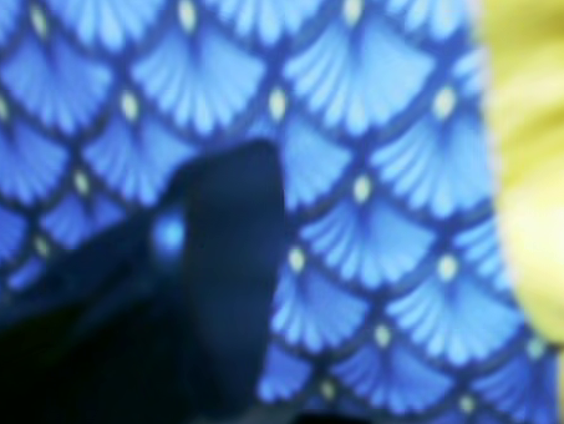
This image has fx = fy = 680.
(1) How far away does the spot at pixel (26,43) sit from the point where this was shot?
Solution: Approximately 18.0 centimetres.
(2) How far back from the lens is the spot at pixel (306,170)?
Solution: About 16.1 centimetres.
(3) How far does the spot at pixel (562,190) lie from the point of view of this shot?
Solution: Looks like 13.1 centimetres.
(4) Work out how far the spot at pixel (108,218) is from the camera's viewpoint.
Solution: The spot at pixel (108,218) sits about 19.4 centimetres away.
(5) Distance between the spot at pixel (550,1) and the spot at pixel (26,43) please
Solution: Best guess: 12.3 centimetres.
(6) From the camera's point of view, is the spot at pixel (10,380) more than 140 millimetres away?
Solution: No.
